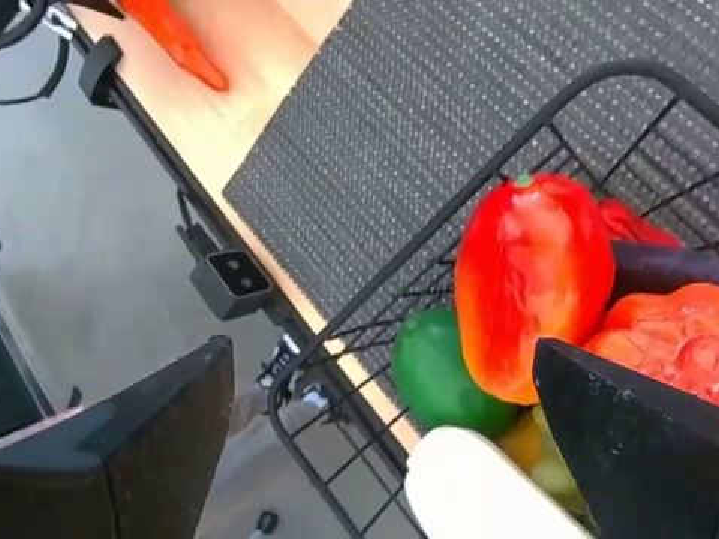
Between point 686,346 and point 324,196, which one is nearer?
point 686,346

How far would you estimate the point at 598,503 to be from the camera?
0.09 m

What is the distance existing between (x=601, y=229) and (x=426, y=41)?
0.616 feet

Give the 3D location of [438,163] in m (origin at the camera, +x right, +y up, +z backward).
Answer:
(0.051, 0.069, -0.317)

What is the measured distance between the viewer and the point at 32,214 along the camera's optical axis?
6.378ft

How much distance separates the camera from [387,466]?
13.93 inches

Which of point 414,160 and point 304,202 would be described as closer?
point 414,160

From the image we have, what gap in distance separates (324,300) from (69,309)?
191.4 centimetres

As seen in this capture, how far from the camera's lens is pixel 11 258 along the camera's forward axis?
2.06 metres

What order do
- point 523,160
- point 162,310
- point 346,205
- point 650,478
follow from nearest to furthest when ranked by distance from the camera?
point 650,478
point 523,160
point 346,205
point 162,310

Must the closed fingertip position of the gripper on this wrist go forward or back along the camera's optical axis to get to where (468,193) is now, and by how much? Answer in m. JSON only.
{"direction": "forward", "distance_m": 0.079}

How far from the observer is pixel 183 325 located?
1605 mm

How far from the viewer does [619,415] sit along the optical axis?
0.08 meters

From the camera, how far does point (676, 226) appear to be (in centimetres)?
26.3

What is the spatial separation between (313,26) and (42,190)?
198.2cm

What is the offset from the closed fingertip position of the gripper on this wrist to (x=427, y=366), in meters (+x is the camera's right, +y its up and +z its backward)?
(0.029, -0.033, -0.154)

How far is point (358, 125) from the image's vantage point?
0.34 m

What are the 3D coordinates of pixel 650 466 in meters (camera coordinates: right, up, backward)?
(0.044, -0.030, -0.073)

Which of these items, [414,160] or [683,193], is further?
[414,160]

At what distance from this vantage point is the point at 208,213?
1.336 ft

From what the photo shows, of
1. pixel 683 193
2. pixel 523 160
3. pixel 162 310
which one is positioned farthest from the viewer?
pixel 162 310

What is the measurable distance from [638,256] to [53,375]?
233.7 cm

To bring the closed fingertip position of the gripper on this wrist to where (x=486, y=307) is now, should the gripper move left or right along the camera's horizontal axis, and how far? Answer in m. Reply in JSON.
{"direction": "right", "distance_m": 0.044}

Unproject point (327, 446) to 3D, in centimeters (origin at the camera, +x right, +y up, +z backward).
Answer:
(-8.8, -48.2, -131.1)

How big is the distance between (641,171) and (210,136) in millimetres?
314

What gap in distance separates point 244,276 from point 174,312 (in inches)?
54.17

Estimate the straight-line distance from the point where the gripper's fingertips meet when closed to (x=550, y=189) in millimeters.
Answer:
105
